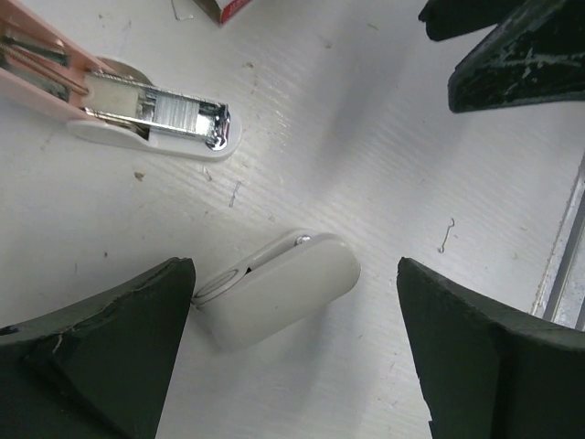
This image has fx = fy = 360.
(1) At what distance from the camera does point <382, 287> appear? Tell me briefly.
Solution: Its depth is about 18.6 cm.
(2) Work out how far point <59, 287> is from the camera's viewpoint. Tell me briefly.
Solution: 14.2 cm or so.
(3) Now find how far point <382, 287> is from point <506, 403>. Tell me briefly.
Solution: About 11.5 cm.
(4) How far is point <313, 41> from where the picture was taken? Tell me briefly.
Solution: Around 17.9 cm.
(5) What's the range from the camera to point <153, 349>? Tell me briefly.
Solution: Depth: 11.1 cm.
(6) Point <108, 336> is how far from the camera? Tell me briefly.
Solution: About 8.5 cm.
